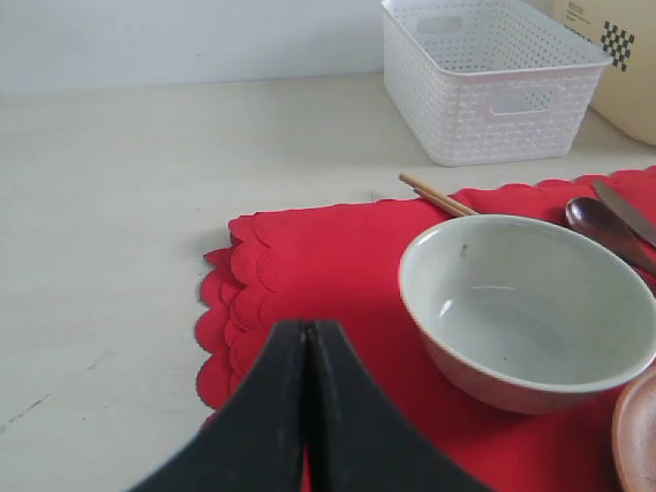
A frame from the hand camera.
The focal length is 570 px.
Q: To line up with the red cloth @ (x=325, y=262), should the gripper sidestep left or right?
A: Right.
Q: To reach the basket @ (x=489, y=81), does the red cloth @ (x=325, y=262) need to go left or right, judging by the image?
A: Right.
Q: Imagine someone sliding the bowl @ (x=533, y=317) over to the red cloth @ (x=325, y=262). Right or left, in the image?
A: Left.
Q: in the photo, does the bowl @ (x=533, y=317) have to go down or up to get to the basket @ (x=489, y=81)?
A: Up.
